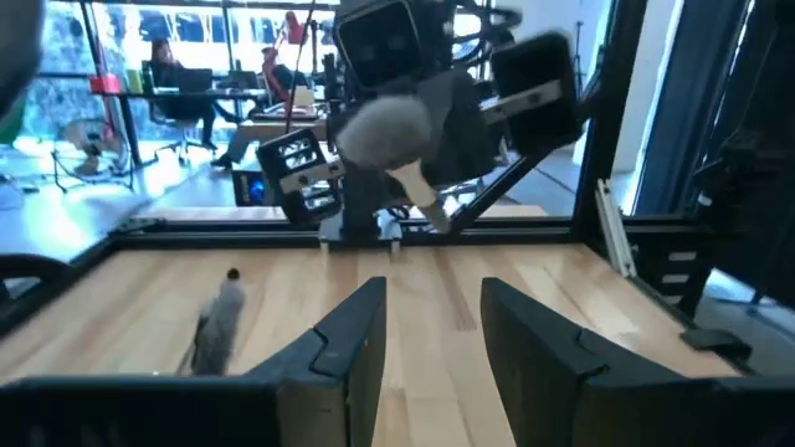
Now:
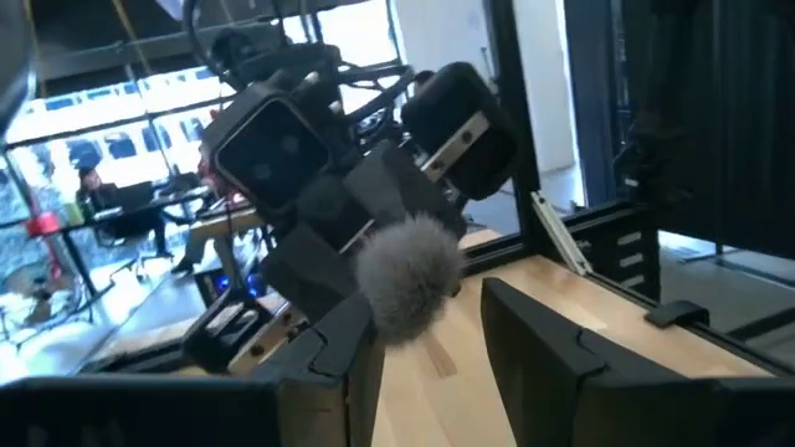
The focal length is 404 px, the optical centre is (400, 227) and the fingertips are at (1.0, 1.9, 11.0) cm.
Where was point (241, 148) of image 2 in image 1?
[361, 27]
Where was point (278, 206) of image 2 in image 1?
[368, 86]
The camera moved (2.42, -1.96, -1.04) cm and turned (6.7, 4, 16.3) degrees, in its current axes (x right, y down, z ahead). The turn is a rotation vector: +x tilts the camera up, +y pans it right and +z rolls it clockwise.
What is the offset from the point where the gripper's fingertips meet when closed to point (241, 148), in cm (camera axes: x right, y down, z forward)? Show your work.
In image 1: (361, 27)
Lens distortion: small
Corrected for the turn = (361, 27) rotated by (-6.7, -4, -16.3) degrees = (289, 102)
Shift in x = 289 - 241 = 48 px
Pixels from centre = 289 - 400 = -111 px
Depth = (focal length * move right - pixels from centre * move ahead) / shift = (404 * 2.42 - (-111) * (-1.04)) / 48 = (977.68 - 115.44) / 48 = 862.24 / 48 = 18.0 cm
Right of the camera = (x - centre x) * depth / focal length = (241 - 400) * 18.0 / 404 = -7.1 cm
Down from the camera = (y - centre y) * depth / focal length = (148 - 227) * 18.0 / 404 = -3.5 cm
From the fingertips = (right, down, depth) - fingertips = (-7.1, -3.5, 18.0) - (1.0, 1.9, 11.0) = (-8.1, -5.4, 7.0) cm
Would the fingertips close on that exact spot? no
